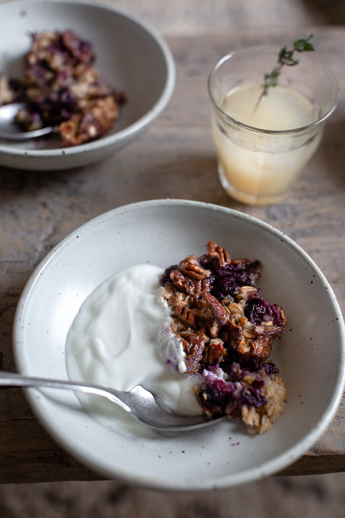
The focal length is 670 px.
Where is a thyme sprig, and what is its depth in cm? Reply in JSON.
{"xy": [286, 61], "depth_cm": 44.9}
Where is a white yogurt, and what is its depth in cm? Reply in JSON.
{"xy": [131, 341], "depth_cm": 36.3}
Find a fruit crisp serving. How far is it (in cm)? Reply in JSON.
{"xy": [227, 336], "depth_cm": 36.3}
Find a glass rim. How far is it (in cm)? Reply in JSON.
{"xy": [262, 130], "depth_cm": 40.2}
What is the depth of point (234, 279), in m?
0.386
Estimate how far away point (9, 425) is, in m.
0.371
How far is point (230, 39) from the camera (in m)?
0.561
